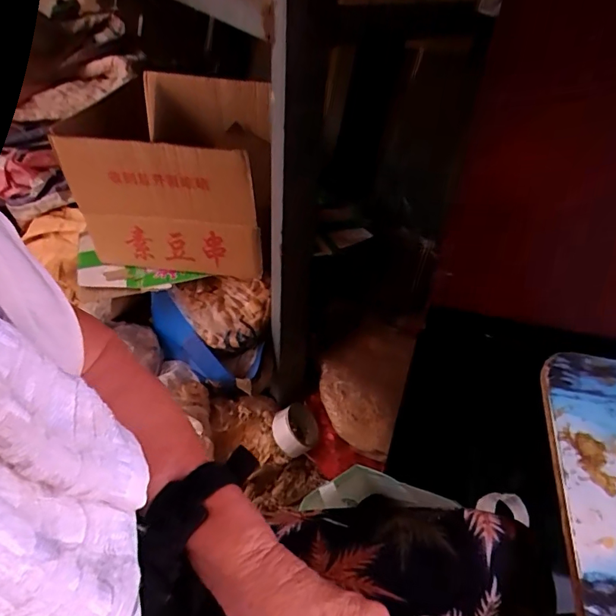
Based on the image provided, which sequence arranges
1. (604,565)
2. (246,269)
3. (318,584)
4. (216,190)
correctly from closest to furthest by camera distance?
(318,584) < (604,565) < (216,190) < (246,269)

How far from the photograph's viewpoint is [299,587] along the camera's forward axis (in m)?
0.266

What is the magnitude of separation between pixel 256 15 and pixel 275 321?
0.447 metres

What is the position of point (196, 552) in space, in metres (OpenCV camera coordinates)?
(-0.071, 0.155, 0.291)

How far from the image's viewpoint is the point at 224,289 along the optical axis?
798 mm

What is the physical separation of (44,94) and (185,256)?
0.547m

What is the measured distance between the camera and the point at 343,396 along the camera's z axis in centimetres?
83.5

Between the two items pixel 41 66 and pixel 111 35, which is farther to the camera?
pixel 111 35

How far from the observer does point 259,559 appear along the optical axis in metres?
0.279

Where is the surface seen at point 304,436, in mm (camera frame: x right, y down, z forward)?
(-7, 234, 838)

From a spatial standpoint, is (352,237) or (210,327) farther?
(352,237)

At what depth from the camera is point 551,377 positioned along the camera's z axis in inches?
17.14

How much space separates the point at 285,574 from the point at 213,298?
57.7cm

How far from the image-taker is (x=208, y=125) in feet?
2.661

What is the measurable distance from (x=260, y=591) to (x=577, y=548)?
0.751 ft

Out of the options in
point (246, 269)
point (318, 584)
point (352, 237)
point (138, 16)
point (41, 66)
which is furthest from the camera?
point (138, 16)

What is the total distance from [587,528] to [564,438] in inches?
2.92

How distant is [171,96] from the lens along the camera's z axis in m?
0.841

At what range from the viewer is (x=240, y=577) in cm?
27.0

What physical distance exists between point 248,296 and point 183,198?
0.649 ft

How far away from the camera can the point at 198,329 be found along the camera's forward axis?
0.768 metres

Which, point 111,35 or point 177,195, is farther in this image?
point 111,35

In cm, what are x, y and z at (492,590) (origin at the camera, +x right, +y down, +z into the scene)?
(13.3, 20.3, 33.0)
